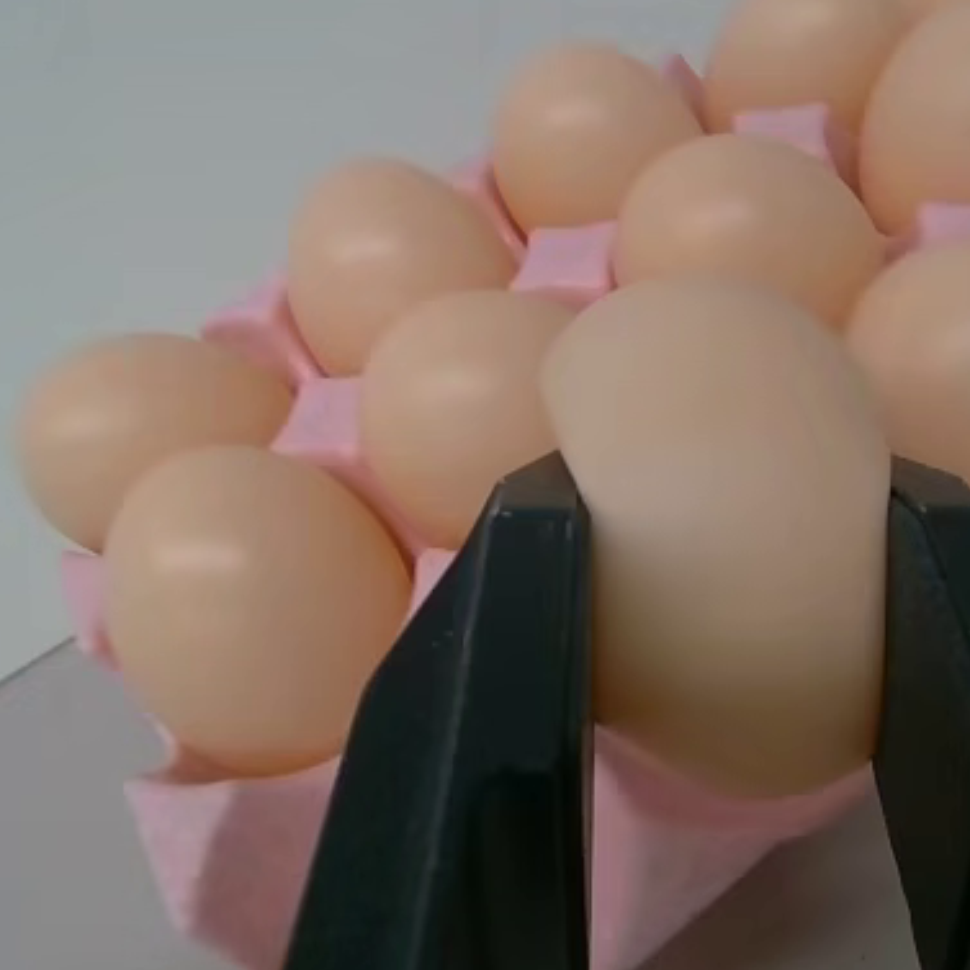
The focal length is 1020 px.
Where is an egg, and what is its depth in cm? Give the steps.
Pixel: (261, 590)
Edge pixels: (177, 740), (309, 466)
Span in pixels = √((309 - 177)² + (740 - 466)²) = 304 px
Physical span ≈ 3.9 cm
Distance from the camera = focal length × physical span / span in pixels = 1020 × 3.9 / 304 = 13.1 cm
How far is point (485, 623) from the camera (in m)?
0.07
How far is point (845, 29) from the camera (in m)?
0.19
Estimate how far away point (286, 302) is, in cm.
18.3
